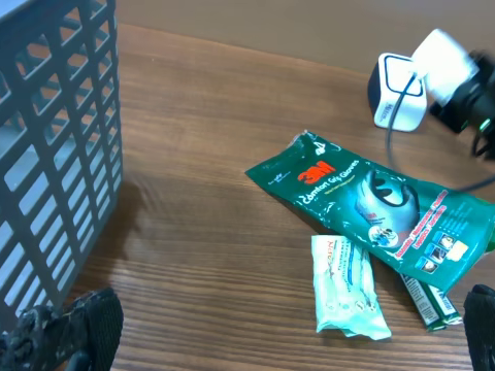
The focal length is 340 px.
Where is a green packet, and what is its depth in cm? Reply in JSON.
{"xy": [419, 223], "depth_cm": 37.4}
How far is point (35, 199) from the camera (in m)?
0.214
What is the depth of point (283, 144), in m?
0.522
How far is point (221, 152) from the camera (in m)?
0.482
